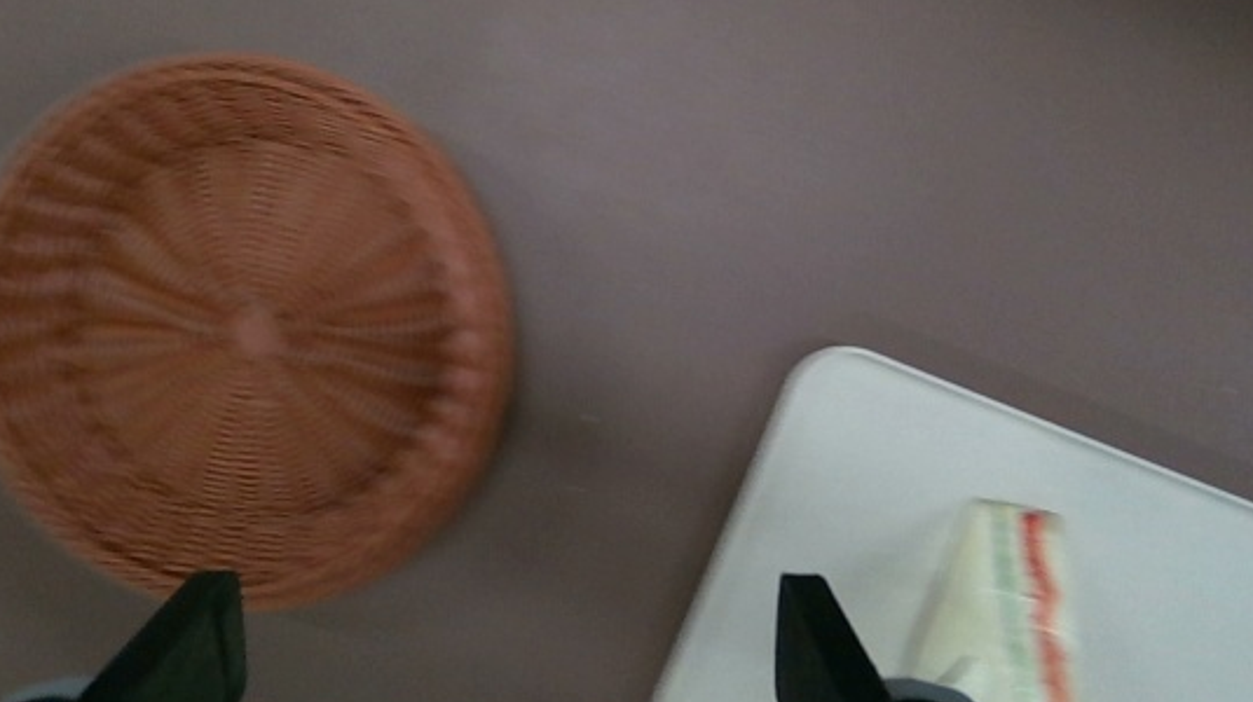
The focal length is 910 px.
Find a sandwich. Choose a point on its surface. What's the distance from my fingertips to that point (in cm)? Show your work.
Where the fingertips would meet: at (517, 583), depth ≈ 16.3 cm
Sandwich: at (1005, 628), depth ≈ 47.8 cm
Forward = object depth − fingertip depth = 47.8 − 16.3 = 31.5 cm
Right of the fingertips ≈ 23.5 cm
Down from the fingertips ≈ 12.5 cm
Straight-line distance = √(forward² + right² + down²) = √(31.5² + 23.5² + 12.5²) = 41.2 cm
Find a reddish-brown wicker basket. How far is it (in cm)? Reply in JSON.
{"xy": [240, 324], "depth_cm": 51.5}
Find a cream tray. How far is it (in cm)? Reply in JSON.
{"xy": [1212, 588], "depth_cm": 52.2}
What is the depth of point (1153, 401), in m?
0.516
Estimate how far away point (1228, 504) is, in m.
0.518
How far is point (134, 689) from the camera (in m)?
0.112
